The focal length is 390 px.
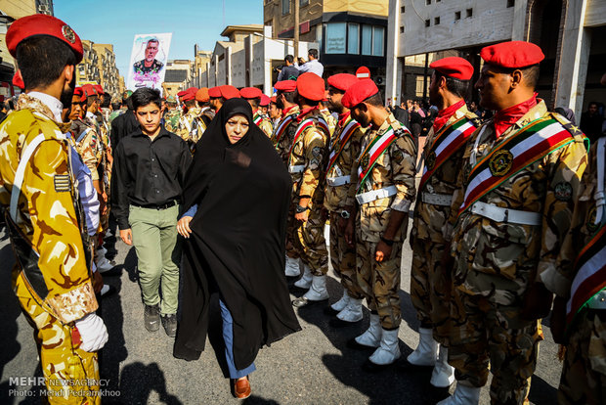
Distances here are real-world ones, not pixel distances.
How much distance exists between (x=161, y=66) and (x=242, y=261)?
676cm

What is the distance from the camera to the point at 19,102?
180 centimetres

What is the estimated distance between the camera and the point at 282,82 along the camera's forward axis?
218 inches

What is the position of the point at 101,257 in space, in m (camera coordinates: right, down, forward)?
(-2.65, 0.73, 5.16)

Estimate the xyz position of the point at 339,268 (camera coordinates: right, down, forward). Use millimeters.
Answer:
(358, 645, 3840)

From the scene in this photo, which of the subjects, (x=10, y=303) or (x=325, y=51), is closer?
(x=10, y=303)

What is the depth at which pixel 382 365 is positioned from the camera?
3086 mm

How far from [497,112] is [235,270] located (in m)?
2.03

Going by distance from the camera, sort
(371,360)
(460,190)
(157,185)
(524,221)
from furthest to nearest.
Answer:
1. (157,185)
2. (371,360)
3. (460,190)
4. (524,221)

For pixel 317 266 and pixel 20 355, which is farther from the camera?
pixel 317 266

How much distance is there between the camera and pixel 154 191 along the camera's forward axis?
12.0 feet

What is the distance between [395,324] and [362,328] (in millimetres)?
695

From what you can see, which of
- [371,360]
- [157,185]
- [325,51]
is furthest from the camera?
[325,51]

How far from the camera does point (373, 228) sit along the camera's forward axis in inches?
121

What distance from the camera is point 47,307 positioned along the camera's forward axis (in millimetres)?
1733

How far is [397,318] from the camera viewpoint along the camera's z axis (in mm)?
3123

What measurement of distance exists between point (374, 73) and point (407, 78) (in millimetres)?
2729

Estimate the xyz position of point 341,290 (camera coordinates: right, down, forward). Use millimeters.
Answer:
(451, 1022, 4590)

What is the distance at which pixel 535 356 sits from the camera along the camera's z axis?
2.17 meters

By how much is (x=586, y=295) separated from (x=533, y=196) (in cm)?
70

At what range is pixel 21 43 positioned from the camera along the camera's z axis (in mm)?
1749

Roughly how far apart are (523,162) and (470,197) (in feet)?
1.11
